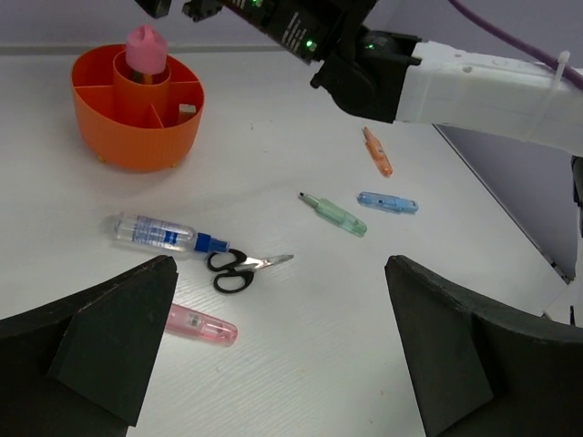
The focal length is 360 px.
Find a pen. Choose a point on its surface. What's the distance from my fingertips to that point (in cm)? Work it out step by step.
Where the fingertips would meet: pixel (280, 262), depth ~ 14.9 cm
Pen: pixel (332, 213), depth ~ 54.1 cm
Ahead = object depth - fingertip depth = 54.1 - 14.9 = 39.2 cm
Right of the fingertips ~ 6.5 cm
Down from the fingertips ~ -3.1 cm
Total distance = sqrt(ahead**2 + right**2 + down**2) = sqrt(39.2**2 + 6.5**2 + (-3.1)**2) = 39.9 cm
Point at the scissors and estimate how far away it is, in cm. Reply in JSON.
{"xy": [243, 268], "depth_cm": 44.7}
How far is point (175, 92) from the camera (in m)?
0.444
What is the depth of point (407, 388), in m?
0.447
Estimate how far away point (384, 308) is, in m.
0.498
